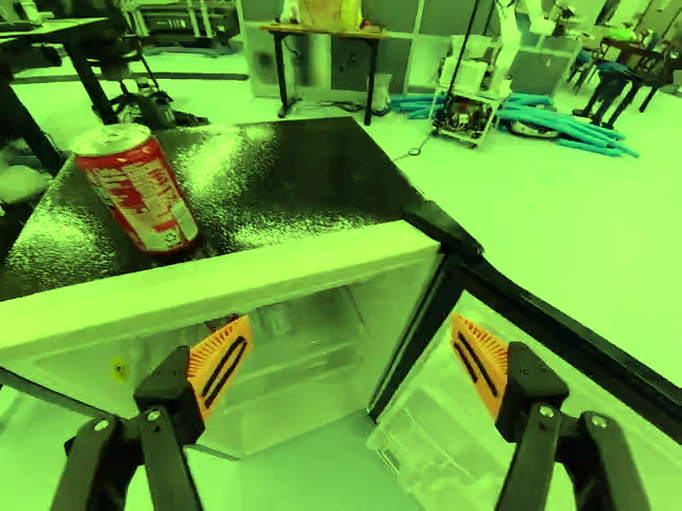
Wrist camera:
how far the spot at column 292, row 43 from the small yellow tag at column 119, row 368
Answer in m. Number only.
3.37
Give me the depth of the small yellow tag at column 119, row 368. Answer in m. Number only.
0.32
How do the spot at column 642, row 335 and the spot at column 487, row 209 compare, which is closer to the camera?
spot at column 642, row 335
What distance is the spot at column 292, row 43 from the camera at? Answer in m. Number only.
2.61
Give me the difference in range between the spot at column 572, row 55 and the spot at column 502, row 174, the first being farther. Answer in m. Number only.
0.48
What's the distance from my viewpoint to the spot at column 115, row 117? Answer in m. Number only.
1.85
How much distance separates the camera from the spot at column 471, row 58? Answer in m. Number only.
2.22
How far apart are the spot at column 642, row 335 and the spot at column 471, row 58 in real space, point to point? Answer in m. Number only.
2.43
